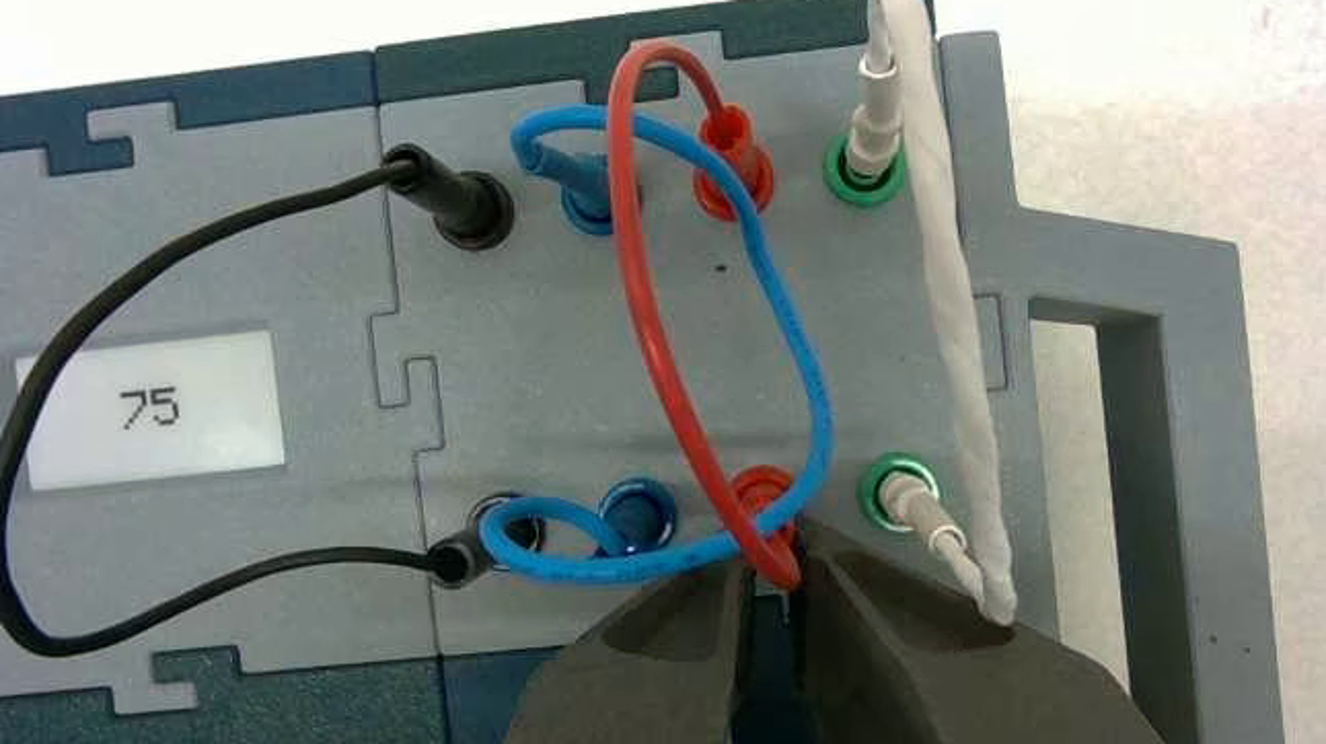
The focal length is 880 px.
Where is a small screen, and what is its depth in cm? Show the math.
Location: (153, 410)
Endpoints: (143, 344), (158, 477)
Size in the image = √((158 - 143)² + (477 - 344)²) = 134 px
Actual size ≈ 2.5 cm
Depth = focal length · actual size / size in the image = 880 · 2.5 / 134 = 16.4 cm
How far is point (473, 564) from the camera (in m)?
0.156
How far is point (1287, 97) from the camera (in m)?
0.230
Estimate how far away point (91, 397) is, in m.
0.163
